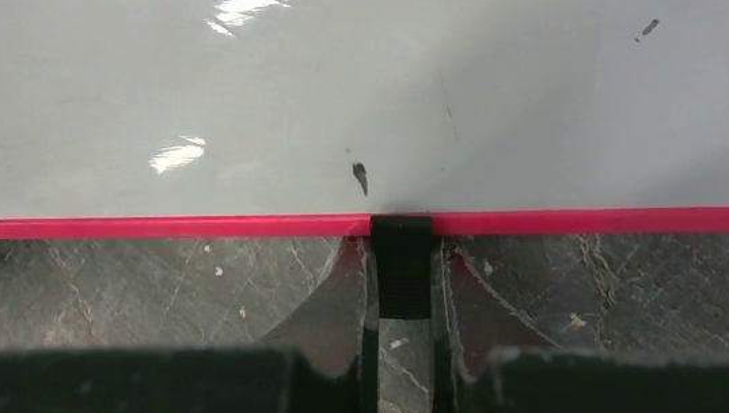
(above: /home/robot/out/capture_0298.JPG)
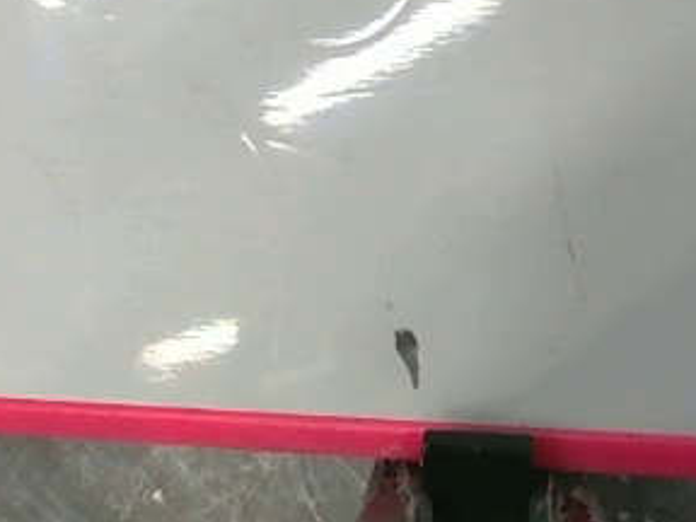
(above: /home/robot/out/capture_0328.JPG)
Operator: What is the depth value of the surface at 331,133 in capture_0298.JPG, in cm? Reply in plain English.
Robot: About 13.0 centimeters from the camera.
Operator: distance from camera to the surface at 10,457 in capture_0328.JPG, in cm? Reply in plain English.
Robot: It's roughly 18.7 centimeters from the lens.
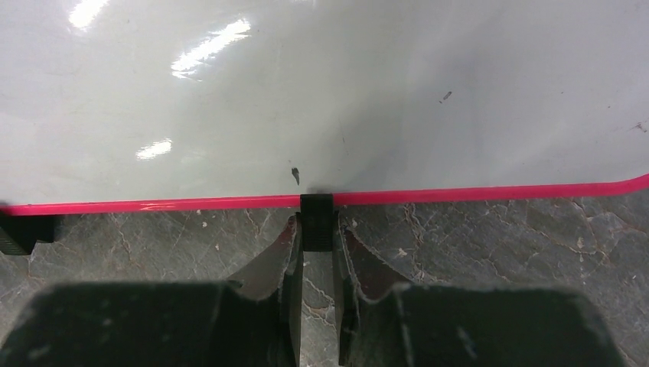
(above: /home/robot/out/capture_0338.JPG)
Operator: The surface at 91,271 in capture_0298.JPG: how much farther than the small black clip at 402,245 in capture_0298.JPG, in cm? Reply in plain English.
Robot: My estimate is 6.0 centimeters.
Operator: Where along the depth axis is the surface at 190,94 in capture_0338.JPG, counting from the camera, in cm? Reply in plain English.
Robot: Close to 13.8 centimeters.
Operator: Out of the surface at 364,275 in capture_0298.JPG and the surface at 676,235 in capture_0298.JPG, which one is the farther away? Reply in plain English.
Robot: The surface at 676,235 in capture_0298.JPG.
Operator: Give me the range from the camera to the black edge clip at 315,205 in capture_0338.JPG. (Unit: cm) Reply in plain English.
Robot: About 13.8 centimeters from the camera.
